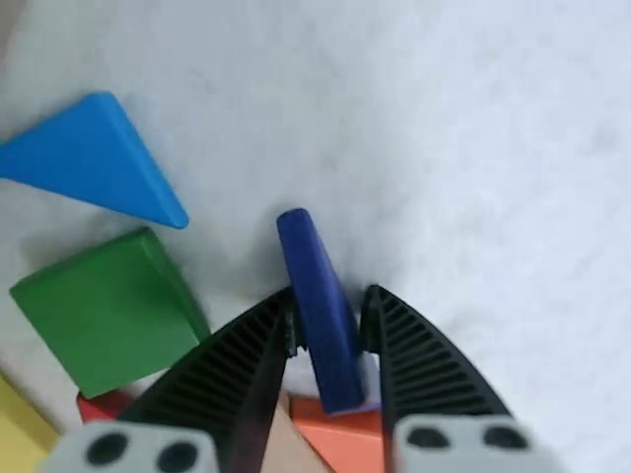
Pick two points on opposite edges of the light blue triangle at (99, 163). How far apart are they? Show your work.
Actual span ≈ 2.3 cm
Opposite edges: (88, 202), (118, 101)
Span in the image = sqrt((118 - 88)^2 + (202 - 101)^2) = 105 px
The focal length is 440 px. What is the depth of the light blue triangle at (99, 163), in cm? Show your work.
Depth = focal length * actual span / span in the image = 440 * 2.3 / 105 = 9.6 cm
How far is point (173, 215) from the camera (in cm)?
10.3
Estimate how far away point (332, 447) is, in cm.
13.2
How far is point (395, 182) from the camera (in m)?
0.112
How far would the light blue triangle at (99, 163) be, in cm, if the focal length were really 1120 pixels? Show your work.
Depth = focal length * actual span / span in the image = 1120 * 2.3 / 105 = 24.5 cm
